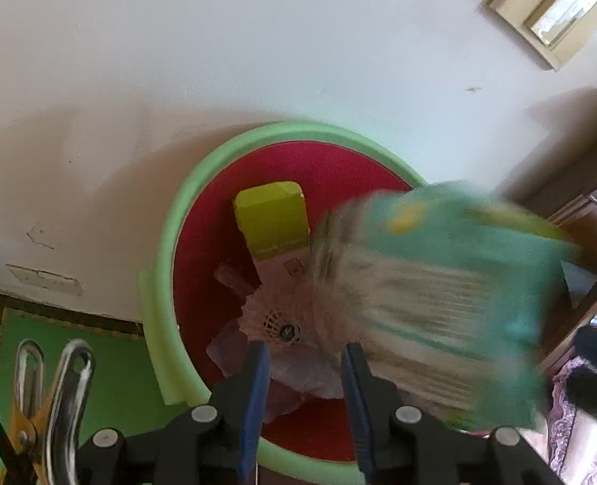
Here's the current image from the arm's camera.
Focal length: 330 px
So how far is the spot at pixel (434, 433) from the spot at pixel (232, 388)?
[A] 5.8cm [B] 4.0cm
[A]
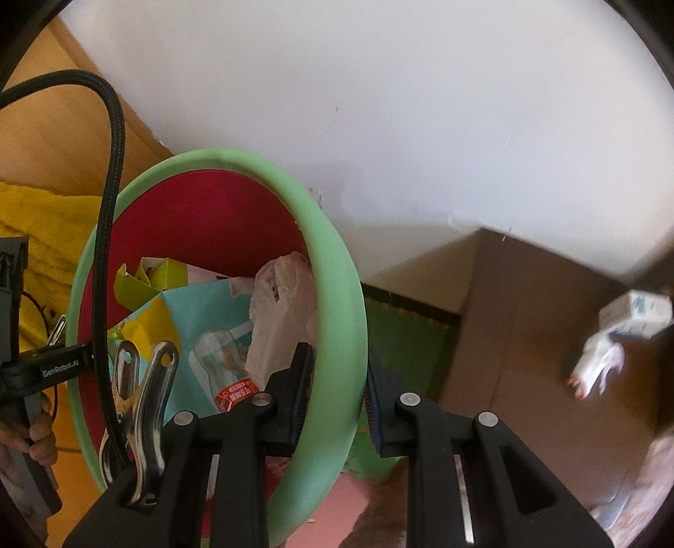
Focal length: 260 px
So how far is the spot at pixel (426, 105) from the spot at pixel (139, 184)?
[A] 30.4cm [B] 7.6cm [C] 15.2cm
[A]
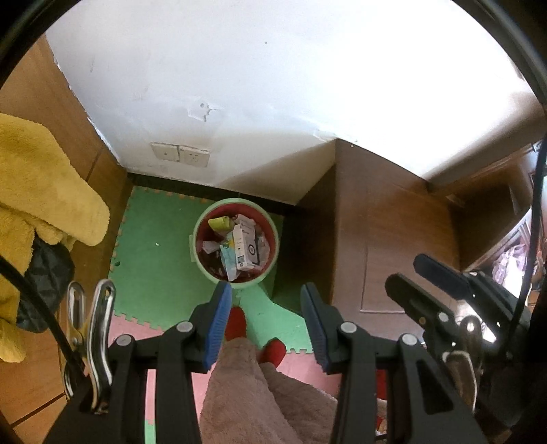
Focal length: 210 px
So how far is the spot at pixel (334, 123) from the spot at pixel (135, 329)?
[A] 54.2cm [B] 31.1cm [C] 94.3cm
[C]
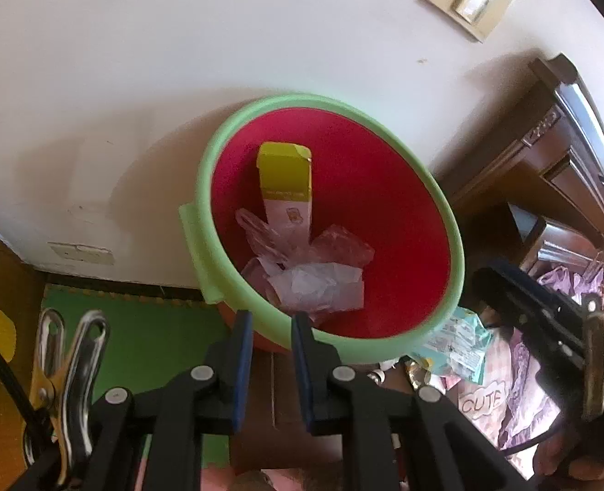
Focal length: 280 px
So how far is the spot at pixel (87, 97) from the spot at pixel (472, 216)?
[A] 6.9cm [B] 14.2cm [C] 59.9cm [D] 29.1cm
[C]
